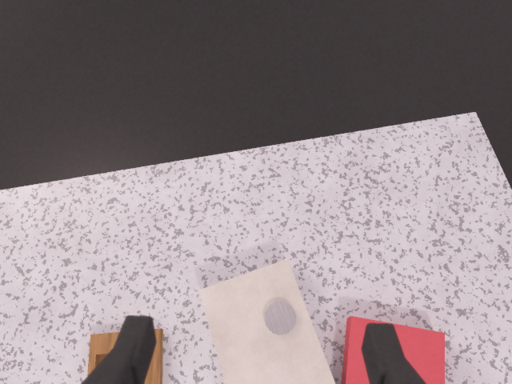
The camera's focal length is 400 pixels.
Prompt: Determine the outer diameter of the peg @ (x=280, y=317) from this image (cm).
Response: 3.8 cm

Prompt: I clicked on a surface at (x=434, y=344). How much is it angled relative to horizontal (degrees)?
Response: 0°

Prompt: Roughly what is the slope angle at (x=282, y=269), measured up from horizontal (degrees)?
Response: 0°

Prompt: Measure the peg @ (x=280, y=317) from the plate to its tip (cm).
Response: 0.6 cm

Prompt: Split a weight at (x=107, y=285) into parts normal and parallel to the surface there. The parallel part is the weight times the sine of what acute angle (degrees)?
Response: 0°

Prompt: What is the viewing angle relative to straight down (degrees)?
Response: 23°

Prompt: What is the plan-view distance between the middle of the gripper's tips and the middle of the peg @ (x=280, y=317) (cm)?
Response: 4.2 cm

